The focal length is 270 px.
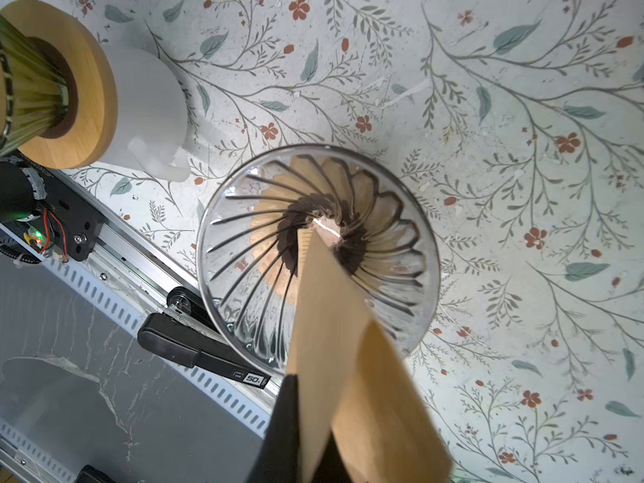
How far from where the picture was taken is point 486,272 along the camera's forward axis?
27.1cm

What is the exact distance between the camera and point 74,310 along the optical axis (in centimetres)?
34.5

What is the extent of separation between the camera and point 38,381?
0.39 m

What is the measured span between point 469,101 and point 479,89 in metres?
0.01

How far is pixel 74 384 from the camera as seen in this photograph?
1.249 ft

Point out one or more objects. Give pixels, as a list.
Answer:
- coffee filter (329, 318)

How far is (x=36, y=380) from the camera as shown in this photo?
1.284 feet

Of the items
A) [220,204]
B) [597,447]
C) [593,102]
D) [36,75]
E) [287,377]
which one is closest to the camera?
[287,377]

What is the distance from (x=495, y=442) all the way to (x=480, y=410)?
4.3 cm

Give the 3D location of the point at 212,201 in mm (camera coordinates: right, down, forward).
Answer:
(-50, -17, 117)

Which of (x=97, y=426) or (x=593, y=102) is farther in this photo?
(x=97, y=426)

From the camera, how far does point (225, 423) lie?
0.36 m

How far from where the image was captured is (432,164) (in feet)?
0.82

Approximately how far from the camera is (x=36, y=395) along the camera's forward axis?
15.77 inches

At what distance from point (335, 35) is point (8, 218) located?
1.268ft

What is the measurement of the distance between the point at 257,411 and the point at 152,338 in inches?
6.85

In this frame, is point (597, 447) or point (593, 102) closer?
point (593, 102)

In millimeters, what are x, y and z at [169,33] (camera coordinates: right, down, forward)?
(-145, -184, 240)
